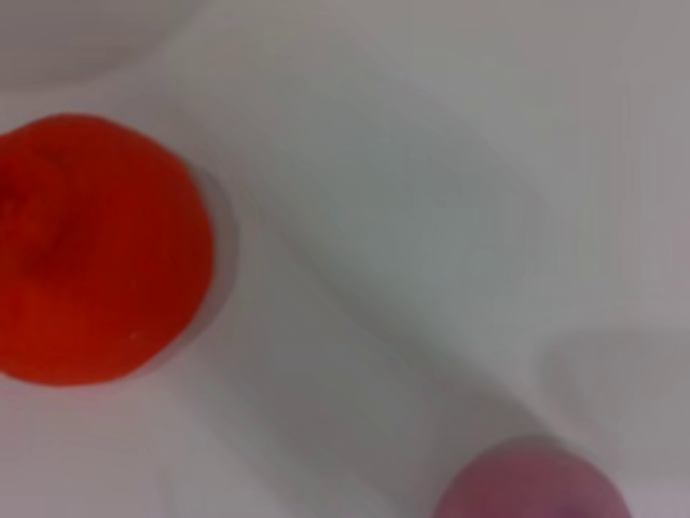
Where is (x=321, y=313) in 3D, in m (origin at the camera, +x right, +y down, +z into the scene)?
(-0.009, 0.016, 0.197)

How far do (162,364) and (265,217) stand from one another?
54 mm

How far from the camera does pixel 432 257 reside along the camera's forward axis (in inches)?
7.86

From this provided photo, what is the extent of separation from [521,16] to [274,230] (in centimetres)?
10.6

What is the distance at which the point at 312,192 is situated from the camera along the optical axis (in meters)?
0.20

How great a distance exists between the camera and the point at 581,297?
19.8 centimetres

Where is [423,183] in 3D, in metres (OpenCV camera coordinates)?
(0.022, -0.024, 0.204)

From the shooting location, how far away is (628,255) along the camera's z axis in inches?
7.87

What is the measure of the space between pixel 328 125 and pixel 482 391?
95 millimetres

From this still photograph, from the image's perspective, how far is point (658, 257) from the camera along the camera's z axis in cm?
20.0

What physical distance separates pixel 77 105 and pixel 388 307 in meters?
0.12

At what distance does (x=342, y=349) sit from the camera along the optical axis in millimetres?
195

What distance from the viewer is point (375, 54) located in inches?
8.37

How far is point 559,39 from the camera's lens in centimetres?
21.3

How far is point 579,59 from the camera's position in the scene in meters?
0.21

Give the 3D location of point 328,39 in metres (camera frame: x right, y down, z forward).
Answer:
(-0.008, -0.072, 0.214)

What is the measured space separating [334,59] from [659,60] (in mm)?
104
